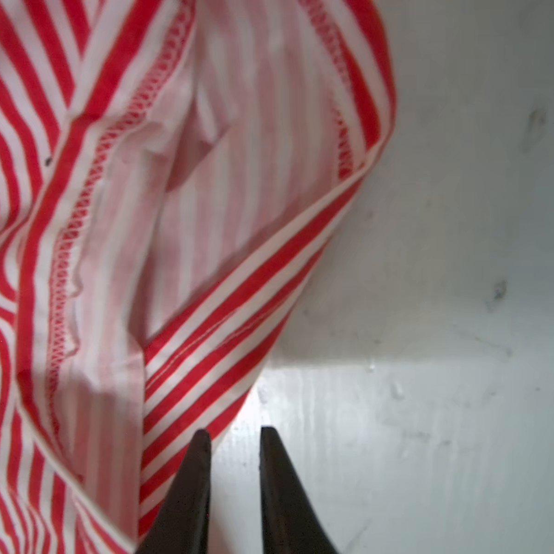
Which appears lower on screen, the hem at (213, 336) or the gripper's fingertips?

the gripper's fingertips

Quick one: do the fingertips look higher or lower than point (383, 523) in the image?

higher

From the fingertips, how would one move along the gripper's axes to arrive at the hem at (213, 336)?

left by 0.6 cm, up by 2.1 cm and forward by 2.4 cm

